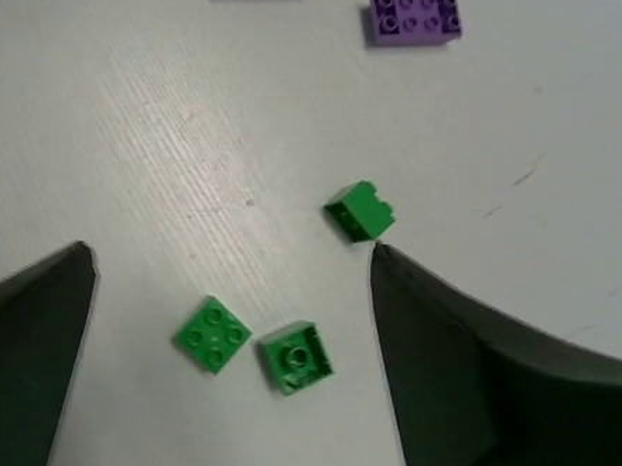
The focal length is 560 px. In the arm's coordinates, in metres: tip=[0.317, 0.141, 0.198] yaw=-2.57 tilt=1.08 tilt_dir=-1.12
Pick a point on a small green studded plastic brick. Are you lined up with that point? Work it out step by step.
Small green studded plastic brick: at (212, 335)
Going straight down, the gripper lands at: (175, 277)
Offset right in the image ≈ 0.020 m
Offset up in the image ≈ -0.032 m
Image right, in the arm's axes = (cos(yaw), sin(yaw)) = (cos(-2.57), sin(-2.57)) = (-0.841, -0.541)
Image up, in the arm's axes = (-sin(yaw), cos(yaw)) = (0.541, -0.841)
Move = offset right × image right + offset up × image up = 0.020 × (-0.841, -0.541) + (-0.032) × (0.541, -0.841) = (-0.034, 0.016) m
New position = tip + move = (0.317, 0.141) + (-0.034, 0.016) = (0.283, 0.157) m
Length of the move = √((-0.034)² + 0.016²) = 0.038 m
Lined up (within 0.02 m)? 0.038 ≥ 0.02, so no
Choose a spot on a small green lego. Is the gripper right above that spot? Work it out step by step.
Small green lego: at (359, 213)
Going straight down, the gripper lands at: (175, 277)
Offset right in the image ≈ 0.104 m
Offset up in the image ≈ 0.038 m
Image right, in the arm's axes = (cos(yaw), sin(yaw)) = (cos(-2.57), sin(-2.57)) = (-0.841, -0.541)
Image up, in the arm's axes = (-sin(yaw), cos(yaw)) = (0.541, -0.841)
Move = offset right × image right + offset up × image up = 0.104 × (-0.841, -0.541) + 0.038 × (0.541, -0.841) = (-0.067, -0.088) m
New position = tip + move = (0.317, 0.141) + (-0.067, -0.088) = (0.250, 0.053) m
Length of the move = √((-0.067)² + (-0.088)²) = 0.111 m
Lined up (within 0.02 m)? 0.111 ≥ 0.02, so no
